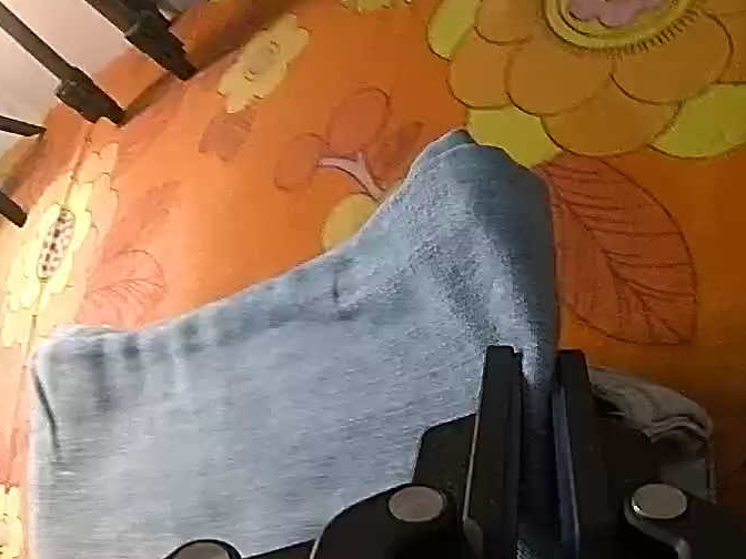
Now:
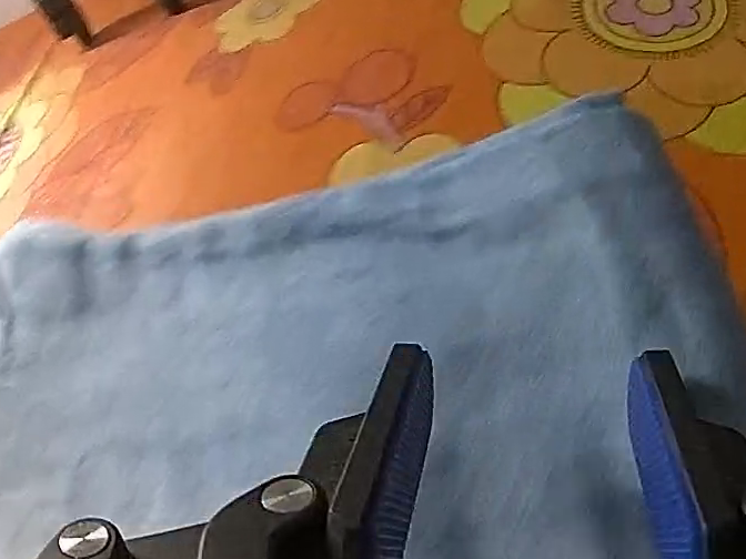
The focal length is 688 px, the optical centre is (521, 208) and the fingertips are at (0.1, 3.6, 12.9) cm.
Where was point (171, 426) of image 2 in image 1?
[174, 505]
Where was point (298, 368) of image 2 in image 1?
[254, 449]
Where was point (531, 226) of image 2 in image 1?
[405, 300]
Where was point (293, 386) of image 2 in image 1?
[250, 466]
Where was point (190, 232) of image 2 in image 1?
[173, 328]
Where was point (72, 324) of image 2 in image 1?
[101, 419]
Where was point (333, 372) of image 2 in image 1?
[277, 451]
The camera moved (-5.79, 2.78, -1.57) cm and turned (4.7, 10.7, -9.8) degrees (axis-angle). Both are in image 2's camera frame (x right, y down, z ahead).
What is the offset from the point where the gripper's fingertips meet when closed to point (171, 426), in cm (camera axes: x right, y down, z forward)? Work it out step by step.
Same point in image 1: (174, 505)
Lens distortion: too large to triangulate
Depth by eye ~ 16.7 cm
Right of the camera ~ -9.8 cm
Down from the camera ~ 6.1 cm
From the fingertips = (right, down, depth) - fingertips = (-9.8, 6.1, 16.7) - (0.1, 3.6, 12.9) = (-9.9, 2.5, 3.8) cm
Would closing now pinch that exact spot? no
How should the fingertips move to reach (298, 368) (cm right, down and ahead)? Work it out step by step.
Same point in image 1: (254, 449)
Lens distortion: too large to triangulate
Depth by eye ~ 16.7 cm
Right of the camera ~ -5.8 cm
Down from the camera ~ 4.1 cm
From the fingertips = (right, down, depth) - fingertips = (-5.8, 4.1, 16.7) - (0.1, 3.6, 12.9) = (-5.9, 0.5, 3.8) cm
Would closing now pinch that exact spot? no
